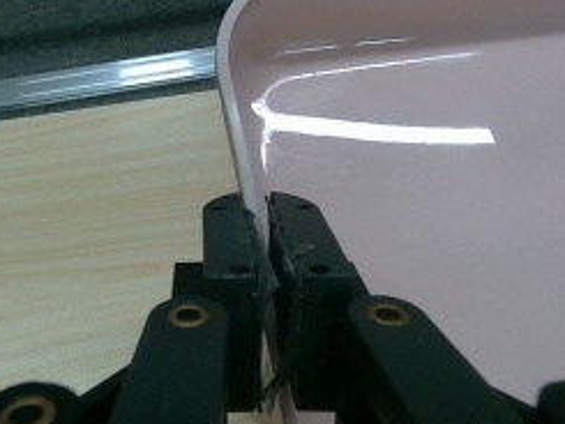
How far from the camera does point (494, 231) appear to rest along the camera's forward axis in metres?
0.18

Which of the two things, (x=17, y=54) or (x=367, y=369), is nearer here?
(x=367, y=369)

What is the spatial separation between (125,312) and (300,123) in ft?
0.43

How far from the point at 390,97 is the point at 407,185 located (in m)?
0.03

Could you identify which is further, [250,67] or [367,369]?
[250,67]

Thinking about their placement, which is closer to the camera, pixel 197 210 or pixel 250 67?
pixel 250 67

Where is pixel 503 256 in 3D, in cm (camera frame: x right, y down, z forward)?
(7.3, 1.5, 17.9)

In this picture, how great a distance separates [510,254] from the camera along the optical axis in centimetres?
18.0

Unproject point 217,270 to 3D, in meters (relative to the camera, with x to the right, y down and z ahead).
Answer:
(-0.011, 0.009, 0.080)

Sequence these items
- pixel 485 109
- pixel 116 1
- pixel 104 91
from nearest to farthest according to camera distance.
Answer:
pixel 485 109
pixel 104 91
pixel 116 1

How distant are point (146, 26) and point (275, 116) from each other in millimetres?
1087

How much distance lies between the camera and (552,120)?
19.6 cm

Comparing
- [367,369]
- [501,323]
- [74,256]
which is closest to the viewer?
[367,369]

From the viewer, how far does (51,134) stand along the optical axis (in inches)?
10.93

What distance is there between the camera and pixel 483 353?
166 mm

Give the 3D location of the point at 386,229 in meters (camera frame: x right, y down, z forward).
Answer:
(0.034, 0.006, 0.174)

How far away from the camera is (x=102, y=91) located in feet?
3.28

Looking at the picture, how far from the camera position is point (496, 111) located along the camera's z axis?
193 millimetres

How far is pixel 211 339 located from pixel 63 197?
225 mm

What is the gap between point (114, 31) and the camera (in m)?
1.12

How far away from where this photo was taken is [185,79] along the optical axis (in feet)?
3.42

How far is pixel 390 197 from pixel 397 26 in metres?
0.06
